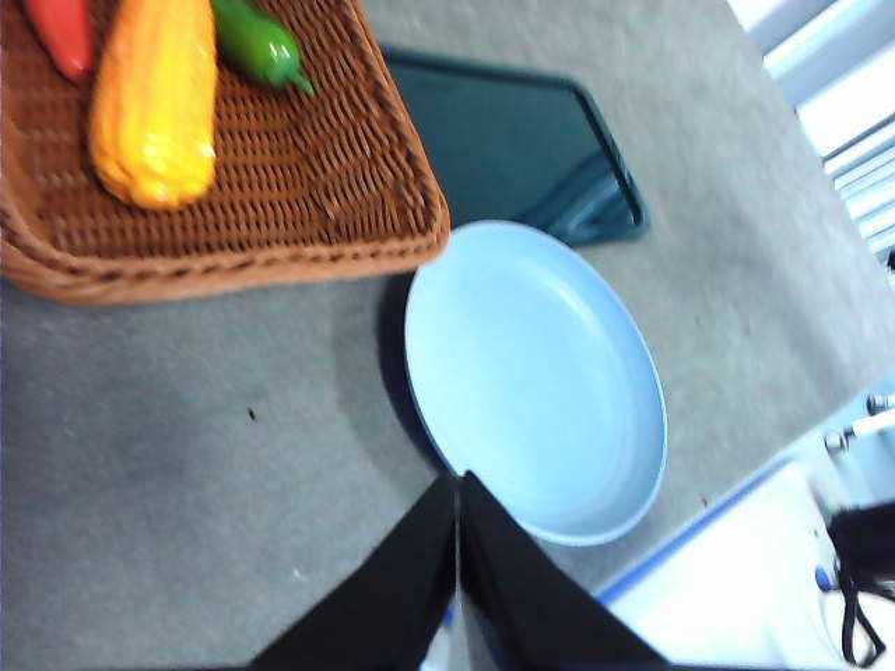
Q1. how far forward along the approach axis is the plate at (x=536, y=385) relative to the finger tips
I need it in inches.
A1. approx. 10.3 in

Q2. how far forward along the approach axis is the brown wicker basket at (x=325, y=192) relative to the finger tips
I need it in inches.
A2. approx. 9.7 in

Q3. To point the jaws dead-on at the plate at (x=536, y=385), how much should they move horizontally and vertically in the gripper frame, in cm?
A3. 4.9 cm right and 9.9 cm down

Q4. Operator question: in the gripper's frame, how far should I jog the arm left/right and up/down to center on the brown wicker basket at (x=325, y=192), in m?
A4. 0.073 m left and 0.023 m up

